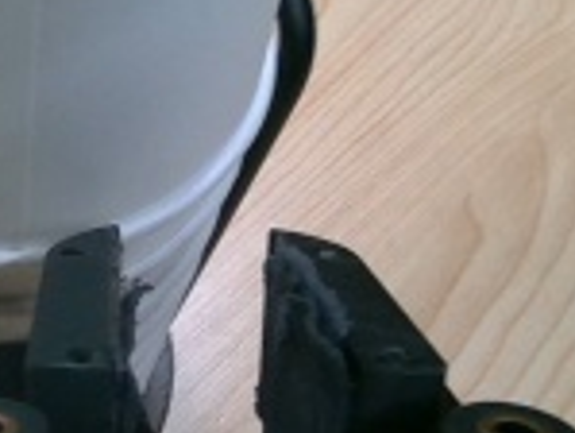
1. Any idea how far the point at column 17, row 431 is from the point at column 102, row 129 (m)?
0.04 m
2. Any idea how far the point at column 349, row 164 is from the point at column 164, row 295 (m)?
0.17 m
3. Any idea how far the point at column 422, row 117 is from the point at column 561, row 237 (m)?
0.06 m
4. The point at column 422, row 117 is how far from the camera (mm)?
326 mm
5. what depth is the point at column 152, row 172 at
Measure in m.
0.10 m
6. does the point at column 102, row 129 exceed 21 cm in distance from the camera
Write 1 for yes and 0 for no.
0
